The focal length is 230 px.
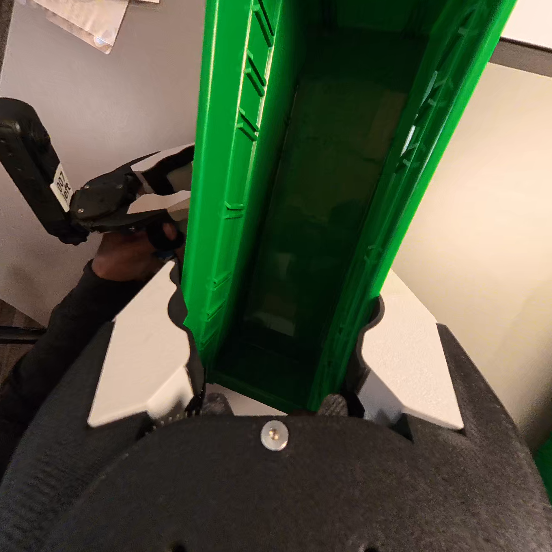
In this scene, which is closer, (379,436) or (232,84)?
(379,436)

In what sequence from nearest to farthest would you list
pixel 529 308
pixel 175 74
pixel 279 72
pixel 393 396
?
pixel 393 396, pixel 279 72, pixel 529 308, pixel 175 74

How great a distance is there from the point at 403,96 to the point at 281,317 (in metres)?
0.186

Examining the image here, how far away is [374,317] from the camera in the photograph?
0.095 m

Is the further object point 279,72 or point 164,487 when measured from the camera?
point 279,72

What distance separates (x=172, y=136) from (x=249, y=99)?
0.261 meters

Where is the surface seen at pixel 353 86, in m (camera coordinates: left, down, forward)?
(-0.054, -0.132, 0.162)

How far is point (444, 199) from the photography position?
0.862 feet

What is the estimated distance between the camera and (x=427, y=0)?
4.93 inches

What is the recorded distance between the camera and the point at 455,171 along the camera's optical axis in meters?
0.258

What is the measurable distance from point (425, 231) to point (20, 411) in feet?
1.815

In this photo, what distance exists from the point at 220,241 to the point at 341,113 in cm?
12.7

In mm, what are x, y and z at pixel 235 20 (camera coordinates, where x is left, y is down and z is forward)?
(18, -110, 100)

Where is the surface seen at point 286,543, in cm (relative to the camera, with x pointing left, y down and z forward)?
(-0.2, 4.3, 3.8)

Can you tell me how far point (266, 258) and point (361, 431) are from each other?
16.4 centimetres

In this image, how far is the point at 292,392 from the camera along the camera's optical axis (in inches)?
7.42

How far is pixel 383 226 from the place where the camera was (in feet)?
0.356

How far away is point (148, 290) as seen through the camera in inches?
3.84

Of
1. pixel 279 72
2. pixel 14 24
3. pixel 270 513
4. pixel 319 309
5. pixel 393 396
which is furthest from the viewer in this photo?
pixel 14 24

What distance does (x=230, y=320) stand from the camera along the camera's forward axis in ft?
0.637

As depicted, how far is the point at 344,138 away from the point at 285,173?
0.049 m

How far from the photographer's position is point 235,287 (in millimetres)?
182

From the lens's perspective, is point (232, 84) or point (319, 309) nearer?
point (232, 84)
